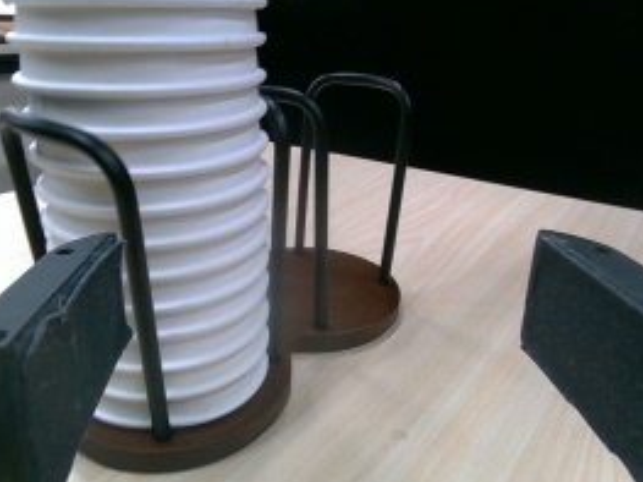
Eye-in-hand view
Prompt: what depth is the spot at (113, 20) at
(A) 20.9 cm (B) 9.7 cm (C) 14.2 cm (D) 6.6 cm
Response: C

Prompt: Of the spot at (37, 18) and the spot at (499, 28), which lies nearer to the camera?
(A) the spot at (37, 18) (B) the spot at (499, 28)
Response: A

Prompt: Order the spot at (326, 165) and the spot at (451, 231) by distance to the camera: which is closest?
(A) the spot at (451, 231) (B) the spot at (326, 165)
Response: B

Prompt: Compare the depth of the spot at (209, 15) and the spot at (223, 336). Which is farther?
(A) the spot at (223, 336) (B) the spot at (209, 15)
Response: A

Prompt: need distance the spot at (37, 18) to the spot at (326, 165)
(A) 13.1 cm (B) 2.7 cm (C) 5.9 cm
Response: A

